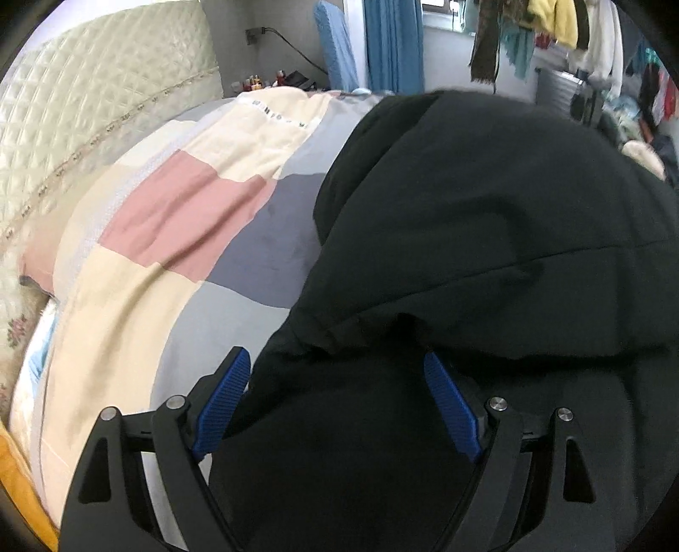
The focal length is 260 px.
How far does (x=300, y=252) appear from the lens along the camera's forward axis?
0.238m

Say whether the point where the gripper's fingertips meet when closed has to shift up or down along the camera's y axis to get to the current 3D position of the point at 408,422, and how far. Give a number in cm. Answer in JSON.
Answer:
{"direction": "down", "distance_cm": 3.5}

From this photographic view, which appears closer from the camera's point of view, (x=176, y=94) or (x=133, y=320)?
(x=133, y=320)

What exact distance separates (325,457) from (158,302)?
0.635ft

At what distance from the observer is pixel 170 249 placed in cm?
23.6

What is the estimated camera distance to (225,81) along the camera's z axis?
71.0 cm

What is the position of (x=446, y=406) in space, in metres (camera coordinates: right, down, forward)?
(0.041, 0.047, 0.082)

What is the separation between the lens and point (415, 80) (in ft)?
4.556

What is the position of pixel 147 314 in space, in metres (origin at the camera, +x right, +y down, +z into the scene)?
(-0.169, 0.031, 0.188)

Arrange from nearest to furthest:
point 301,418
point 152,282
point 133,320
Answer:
point 301,418
point 133,320
point 152,282

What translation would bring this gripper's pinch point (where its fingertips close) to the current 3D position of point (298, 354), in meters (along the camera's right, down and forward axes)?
(-0.020, 0.006, 0.008)

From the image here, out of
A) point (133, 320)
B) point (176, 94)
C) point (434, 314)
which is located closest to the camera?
point (434, 314)

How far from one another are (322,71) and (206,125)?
0.866m

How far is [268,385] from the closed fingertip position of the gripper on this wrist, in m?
0.043

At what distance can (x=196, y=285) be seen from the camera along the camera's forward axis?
0.714ft

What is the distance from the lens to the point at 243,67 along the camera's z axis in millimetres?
791

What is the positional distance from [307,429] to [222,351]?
0.285 ft

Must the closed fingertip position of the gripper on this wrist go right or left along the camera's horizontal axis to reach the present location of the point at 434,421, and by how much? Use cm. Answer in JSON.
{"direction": "right", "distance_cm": 4.8}

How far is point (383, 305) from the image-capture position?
0.107 meters

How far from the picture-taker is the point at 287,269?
0.226m

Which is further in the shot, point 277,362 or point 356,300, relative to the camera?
point 277,362

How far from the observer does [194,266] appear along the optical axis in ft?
0.766

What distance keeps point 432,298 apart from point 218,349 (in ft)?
0.480

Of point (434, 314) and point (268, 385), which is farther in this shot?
point (268, 385)

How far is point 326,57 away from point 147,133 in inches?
23.29

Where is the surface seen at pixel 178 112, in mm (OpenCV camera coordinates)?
(-451, -477, 530)

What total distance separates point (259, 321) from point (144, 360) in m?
0.106
